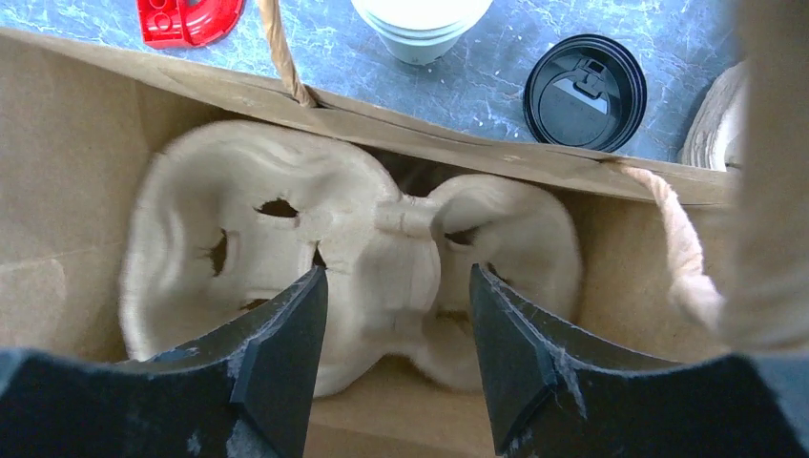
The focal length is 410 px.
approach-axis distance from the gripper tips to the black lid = 0.209 meters
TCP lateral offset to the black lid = right by 0.145 meters
